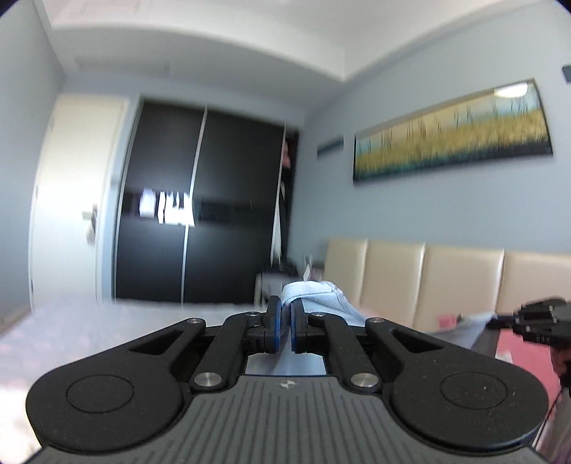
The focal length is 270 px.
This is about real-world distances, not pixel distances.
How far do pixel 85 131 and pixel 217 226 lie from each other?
1715 millimetres

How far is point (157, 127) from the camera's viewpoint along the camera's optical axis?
226.6cm

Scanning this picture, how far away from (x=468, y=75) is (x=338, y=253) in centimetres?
155.7

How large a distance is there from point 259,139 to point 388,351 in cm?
290.4

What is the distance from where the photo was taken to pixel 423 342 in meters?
0.076

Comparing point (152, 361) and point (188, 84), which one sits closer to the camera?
point (152, 361)

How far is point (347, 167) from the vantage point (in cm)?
213.6

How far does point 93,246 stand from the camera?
2013 millimetres

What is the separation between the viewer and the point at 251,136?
2699 mm

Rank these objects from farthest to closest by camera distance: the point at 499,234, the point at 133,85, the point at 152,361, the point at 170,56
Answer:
the point at 133,85 → the point at 170,56 → the point at 499,234 → the point at 152,361

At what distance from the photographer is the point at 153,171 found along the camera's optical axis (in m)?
2.290

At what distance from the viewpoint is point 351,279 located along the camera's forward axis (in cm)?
180.8

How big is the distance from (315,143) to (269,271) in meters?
1.385

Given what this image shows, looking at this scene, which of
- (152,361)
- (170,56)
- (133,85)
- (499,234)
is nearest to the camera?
(152,361)

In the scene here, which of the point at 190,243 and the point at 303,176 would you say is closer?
the point at 190,243

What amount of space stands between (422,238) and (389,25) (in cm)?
172.7

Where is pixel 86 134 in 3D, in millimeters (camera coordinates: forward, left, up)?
(1906, 1949, 1018)

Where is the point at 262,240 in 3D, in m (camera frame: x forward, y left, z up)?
(2.788, 0.249, -0.015)

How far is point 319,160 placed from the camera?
2.532 meters

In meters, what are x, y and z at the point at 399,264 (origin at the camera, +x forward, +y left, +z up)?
(1.441, -0.651, -0.151)

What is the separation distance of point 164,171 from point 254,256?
4.132 feet

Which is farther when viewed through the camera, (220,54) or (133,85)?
(133,85)

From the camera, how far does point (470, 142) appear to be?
1.123 m
